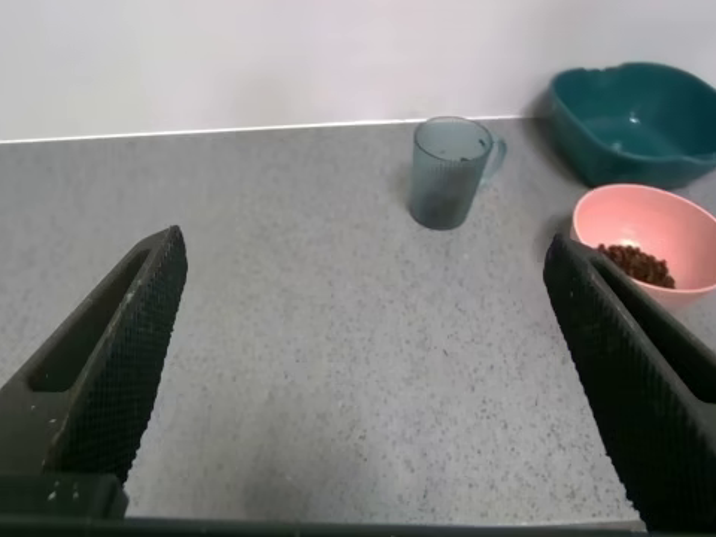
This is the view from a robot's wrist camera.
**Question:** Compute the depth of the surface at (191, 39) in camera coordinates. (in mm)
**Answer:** Around 611 millimeters

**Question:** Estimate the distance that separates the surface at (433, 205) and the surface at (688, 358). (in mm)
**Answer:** Around 480 millimeters

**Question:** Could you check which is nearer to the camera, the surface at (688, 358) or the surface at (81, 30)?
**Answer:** The surface at (688, 358)

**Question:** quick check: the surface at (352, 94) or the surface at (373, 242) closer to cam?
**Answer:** The surface at (373, 242)

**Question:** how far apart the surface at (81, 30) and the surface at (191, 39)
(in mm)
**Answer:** Around 139 millimeters

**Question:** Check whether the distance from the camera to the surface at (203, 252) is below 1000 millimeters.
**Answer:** Yes

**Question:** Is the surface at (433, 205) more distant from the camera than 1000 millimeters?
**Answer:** No

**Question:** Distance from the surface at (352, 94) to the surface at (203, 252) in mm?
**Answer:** Around 320 millimeters

